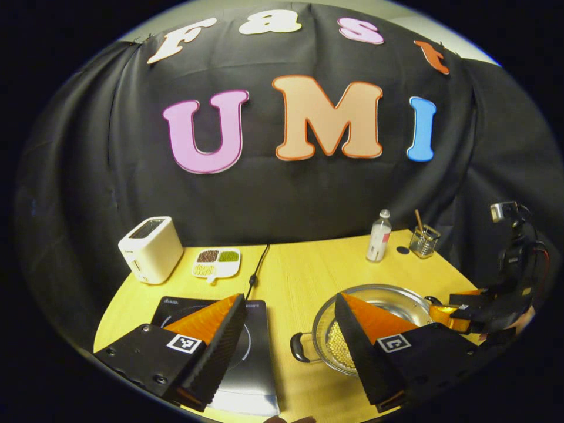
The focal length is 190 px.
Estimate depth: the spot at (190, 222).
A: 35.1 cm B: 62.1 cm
B
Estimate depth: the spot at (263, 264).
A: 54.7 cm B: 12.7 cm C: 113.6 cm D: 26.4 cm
A
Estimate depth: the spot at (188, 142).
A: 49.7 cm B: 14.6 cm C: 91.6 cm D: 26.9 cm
A
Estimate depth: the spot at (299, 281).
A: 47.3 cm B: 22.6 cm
A
